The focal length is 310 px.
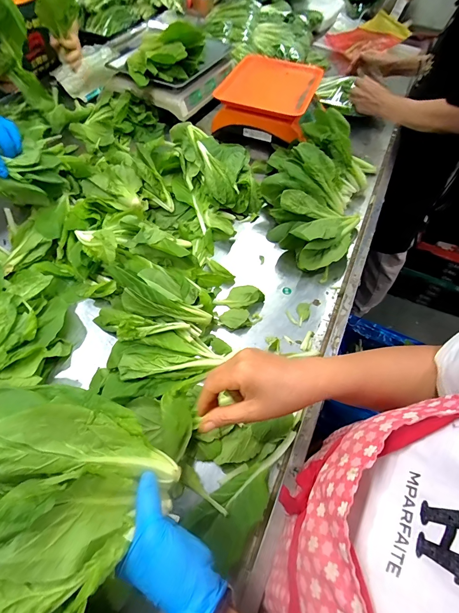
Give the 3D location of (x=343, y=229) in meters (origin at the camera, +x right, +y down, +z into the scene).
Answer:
(0.239, -0.160, 0.650)

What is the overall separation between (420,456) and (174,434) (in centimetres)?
27.7

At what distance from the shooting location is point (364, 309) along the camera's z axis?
4.287 ft

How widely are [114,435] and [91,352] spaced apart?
708mm

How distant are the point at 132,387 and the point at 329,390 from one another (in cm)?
28.4

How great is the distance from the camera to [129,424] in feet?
1.062

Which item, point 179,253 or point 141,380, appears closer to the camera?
point 141,380

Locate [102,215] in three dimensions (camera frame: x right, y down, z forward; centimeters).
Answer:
(-25.0, -17.9, 61.3)

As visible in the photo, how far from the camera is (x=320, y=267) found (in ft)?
2.002

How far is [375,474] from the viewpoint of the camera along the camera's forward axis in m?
0.244

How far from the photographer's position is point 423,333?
1436 millimetres

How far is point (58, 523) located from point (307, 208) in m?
0.634

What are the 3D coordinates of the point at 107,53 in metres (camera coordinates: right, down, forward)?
(-0.409, -0.844, 1.041)

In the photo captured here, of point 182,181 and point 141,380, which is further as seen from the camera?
point 182,181

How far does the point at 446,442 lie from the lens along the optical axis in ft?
0.747

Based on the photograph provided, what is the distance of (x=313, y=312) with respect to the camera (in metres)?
0.579

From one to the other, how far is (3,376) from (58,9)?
33.54 inches

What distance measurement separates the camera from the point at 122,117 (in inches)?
32.15

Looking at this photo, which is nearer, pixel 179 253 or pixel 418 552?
pixel 418 552

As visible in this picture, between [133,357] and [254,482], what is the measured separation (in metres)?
0.250

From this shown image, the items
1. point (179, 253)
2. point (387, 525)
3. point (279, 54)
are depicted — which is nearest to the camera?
point (387, 525)

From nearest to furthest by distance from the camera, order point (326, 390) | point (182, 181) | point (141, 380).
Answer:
point (326, 390) < point (141, 380) < point (182, 181)

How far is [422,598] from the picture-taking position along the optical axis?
7.00 inches
